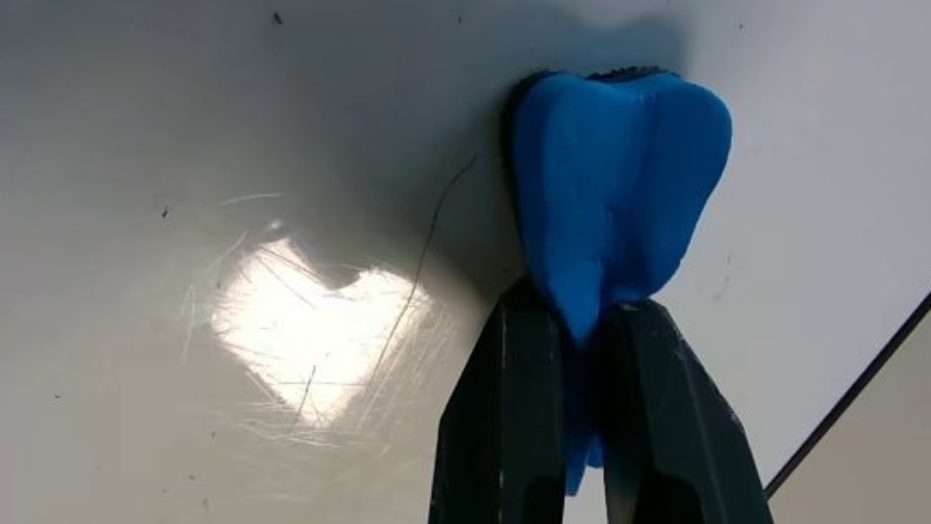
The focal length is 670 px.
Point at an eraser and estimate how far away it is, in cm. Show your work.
Position in the image: (616, 180)
Edge pixels: (517, 210), (705, 204)
Span in pixels = sqrt((705 - 517)**2 + (210 - 204)**2) = 188 px
Actual span ~ 3.1 cm
Depth = focal length * actual span / span in pixels = 670 * 3.1 / 188 = 11.0 cm
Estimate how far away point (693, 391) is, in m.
0.092
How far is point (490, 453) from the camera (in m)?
0.088
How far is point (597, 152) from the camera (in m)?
0.101
